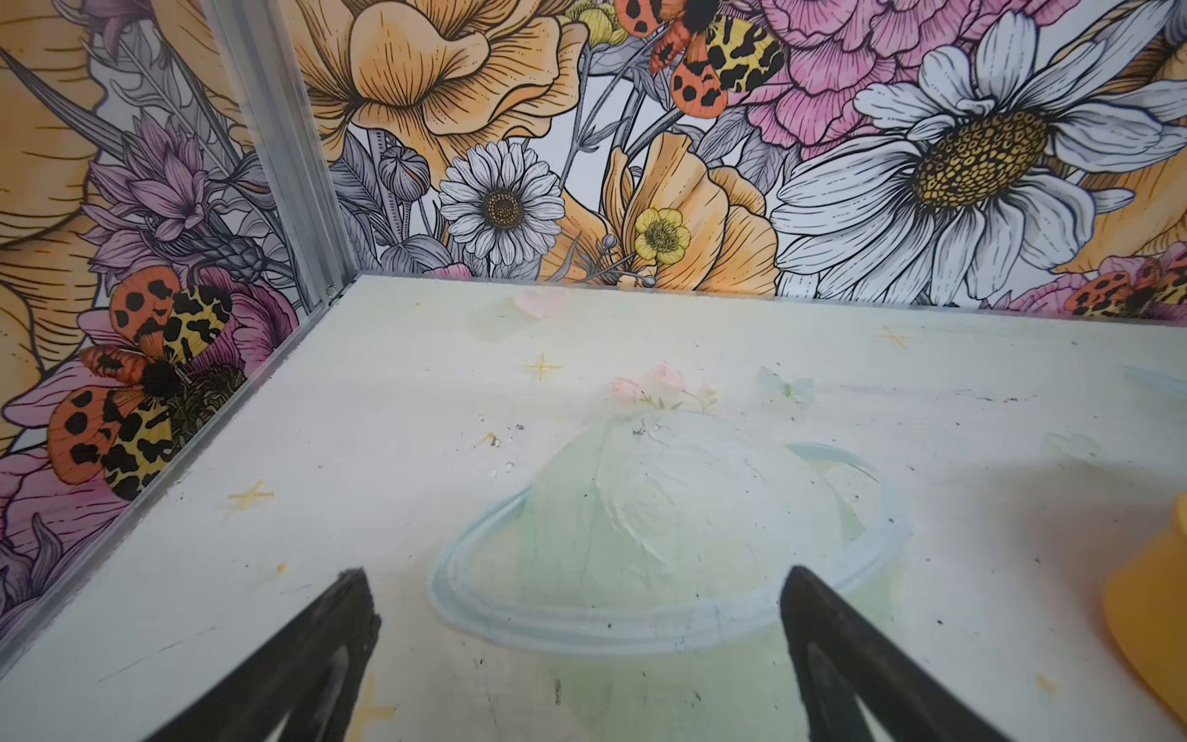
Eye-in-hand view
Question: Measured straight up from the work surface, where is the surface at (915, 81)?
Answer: 18.5cm

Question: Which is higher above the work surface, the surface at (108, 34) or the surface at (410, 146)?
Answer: the surface at (108, 34)

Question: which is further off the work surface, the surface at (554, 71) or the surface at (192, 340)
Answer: the surface at (554, 71)

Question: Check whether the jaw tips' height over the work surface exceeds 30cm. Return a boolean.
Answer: false

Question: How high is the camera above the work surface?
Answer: 21.9cm

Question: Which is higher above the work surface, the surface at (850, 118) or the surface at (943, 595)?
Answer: the surface at (850, 118)

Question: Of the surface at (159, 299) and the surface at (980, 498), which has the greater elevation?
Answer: the surface at (159, 299)

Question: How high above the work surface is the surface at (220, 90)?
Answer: 16.2cm

